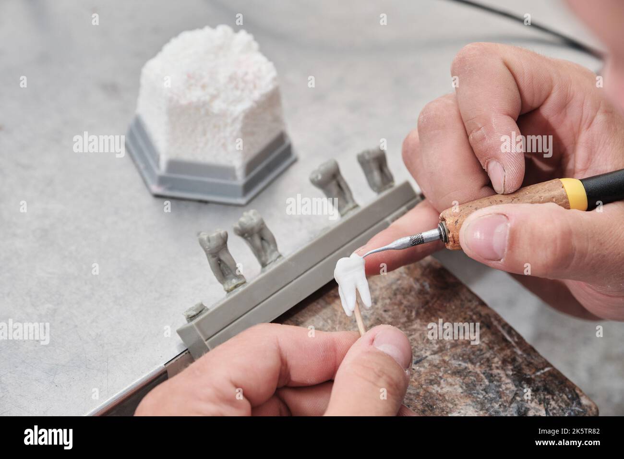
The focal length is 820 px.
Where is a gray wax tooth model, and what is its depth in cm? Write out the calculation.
Position in the image: (221, 259)
Opposite edges: (208, 233), (234, 288)
Apparent span = √((234 − 208)² + (288 − 233)²) = 61 px
Physical span ≈ 2.2 cm
Distance from the camera = focal length × physical span / apparent span = 820 × 2.2 / 61 = 29.6 cm
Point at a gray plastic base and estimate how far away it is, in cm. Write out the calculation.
Position in the image: (293, 273)
Opposite edges: (188, 346), (413, 191)
Apparent span = √((413 − 188)² + (346 − 191)²) = 273 px
Physical span ≈ 10.1 cm
Distance from the camera = focal length × physical span / apparent span = 820 × 10.1 / 273 = 30.3 cm
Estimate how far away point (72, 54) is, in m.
0.411
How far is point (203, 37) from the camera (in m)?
0.335
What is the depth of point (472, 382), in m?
0.295
